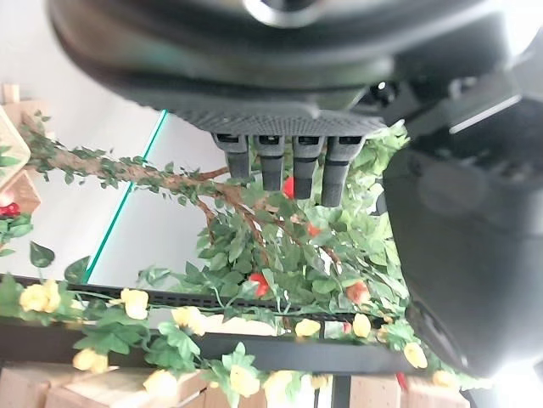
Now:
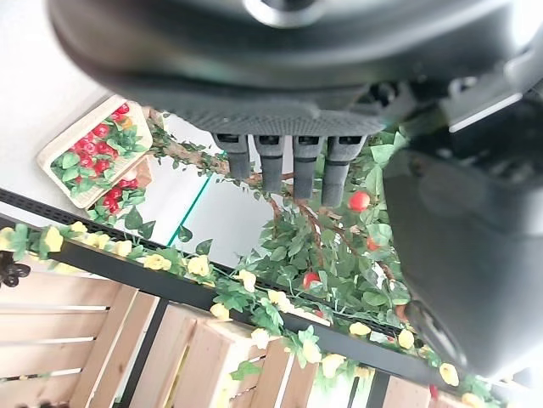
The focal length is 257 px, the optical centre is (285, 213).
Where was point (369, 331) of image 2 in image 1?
[319, 326]
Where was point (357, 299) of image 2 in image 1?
[308, 291]
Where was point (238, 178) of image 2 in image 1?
moved
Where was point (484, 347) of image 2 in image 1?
on the gripper
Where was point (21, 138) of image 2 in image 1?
out of view
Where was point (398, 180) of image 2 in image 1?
on the gripper
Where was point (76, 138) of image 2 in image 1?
out of view
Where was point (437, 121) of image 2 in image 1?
on the gripper
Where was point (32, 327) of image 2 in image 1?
out of view
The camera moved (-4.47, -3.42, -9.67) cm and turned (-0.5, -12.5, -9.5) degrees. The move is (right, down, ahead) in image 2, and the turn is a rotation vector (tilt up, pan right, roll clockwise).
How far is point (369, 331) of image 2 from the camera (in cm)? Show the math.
Same point in image 1: (319, 326)
Lens distortion: small
With the camera's turn undone = (319, 326) rotated by (0.5, 12.5, 9.5) degrees = (358, 337)
Disparity in x = 358 - 369 = -11 px
Pixels from centre = 358 - 285 = 73 px
Depth = (focal length * move right - pixels from centre * move ahead) / disparity = (257 * (-4.47) - 73 * (-9.67)) / (-11) = (-1148.79 - (-705.91)) / (-11) = -442.88 / (-11) = 40.3 cm
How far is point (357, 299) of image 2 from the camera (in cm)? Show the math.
Same point in image 1: (308, 291)
Lens distortion: small
With the camera's turn undone = (308, 291) rotated by (0.5, 12.5, 9.5) degrees = (352, 299)
Disparity in x = 352 - 357 = -5 px, too small to triangulate
Depth by eye ≈ 99.5 cm
